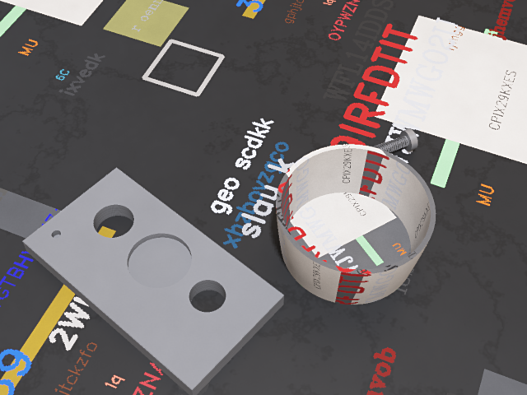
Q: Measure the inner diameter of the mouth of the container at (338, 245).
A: Approx. 9 cm
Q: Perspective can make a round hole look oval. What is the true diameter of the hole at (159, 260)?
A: Approx. 4 cm
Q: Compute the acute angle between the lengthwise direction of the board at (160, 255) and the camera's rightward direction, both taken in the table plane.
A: Approx. 41°
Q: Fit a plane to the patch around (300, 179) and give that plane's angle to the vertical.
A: Approx. 6°
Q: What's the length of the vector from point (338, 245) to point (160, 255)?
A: Approx. 11 cm
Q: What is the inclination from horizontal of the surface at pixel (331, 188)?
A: Approx. 82°
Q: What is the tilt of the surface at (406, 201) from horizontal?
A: Approx. 84°
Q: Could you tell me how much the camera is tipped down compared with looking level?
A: Approx. 54°
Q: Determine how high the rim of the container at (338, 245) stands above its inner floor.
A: Approx. 4 cm
